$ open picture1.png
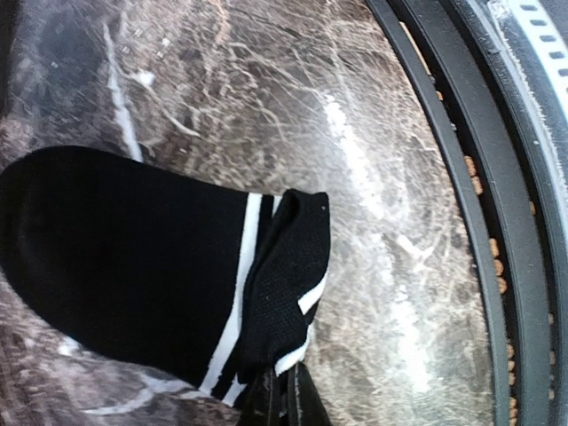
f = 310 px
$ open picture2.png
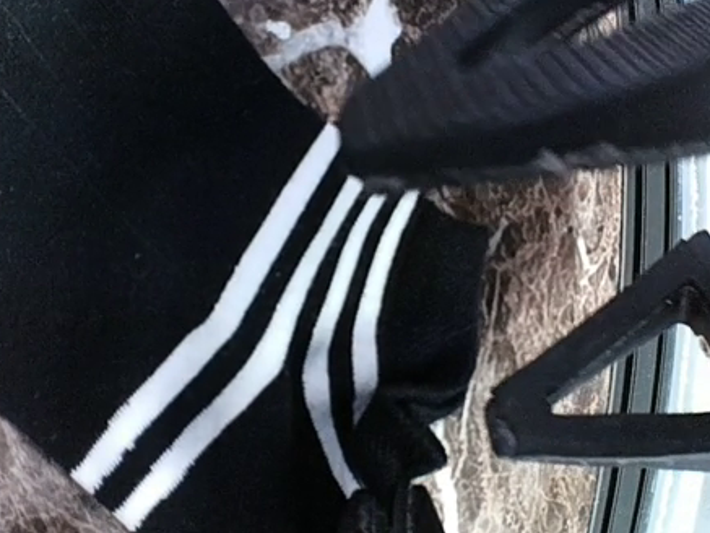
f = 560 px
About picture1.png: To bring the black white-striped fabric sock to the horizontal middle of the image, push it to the right.
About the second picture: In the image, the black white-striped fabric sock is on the left.
